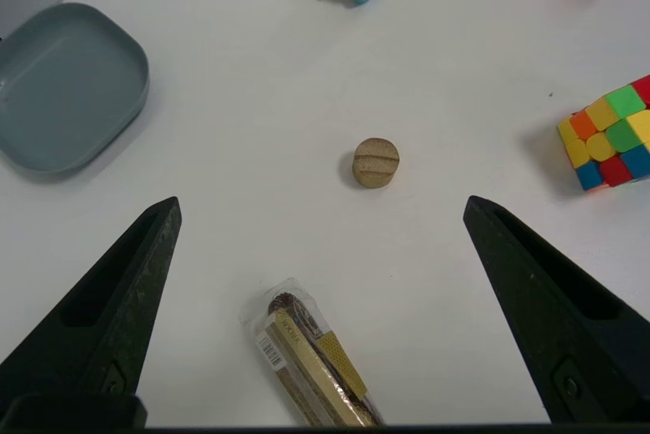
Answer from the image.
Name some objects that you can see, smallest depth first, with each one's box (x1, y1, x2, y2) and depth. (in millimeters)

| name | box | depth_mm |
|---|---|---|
| clear plastic wrapped package | [240, 278, 383, 426] | 238 |
| small blue object | [577, 162, 604, 190] | 268 |
| wooden cylinder | [353, 138, 400, 189] | 274 |

